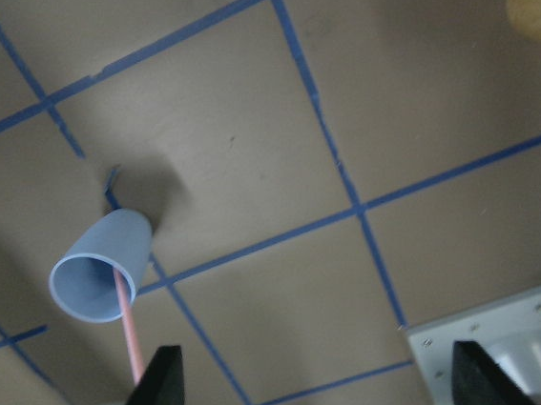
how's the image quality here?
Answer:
soft, slightly blurry and fairly dim
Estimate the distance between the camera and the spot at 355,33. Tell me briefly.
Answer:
Around 40.9 cm.
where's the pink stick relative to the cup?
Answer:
The pink stick is partly inside the cup, poking out of its open end.
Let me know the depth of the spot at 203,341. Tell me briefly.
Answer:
The spot at 203,341 sits about 55.9 cm away.
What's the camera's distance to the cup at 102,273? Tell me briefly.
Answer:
Looks like 44.8 cm.
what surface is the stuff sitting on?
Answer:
beige tiles with blue grid lines
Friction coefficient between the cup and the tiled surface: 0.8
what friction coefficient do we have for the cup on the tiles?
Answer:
The friction coefficient between the cup and the tiles is 0.8.
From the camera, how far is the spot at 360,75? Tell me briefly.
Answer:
About 42.5 cm from the camera.
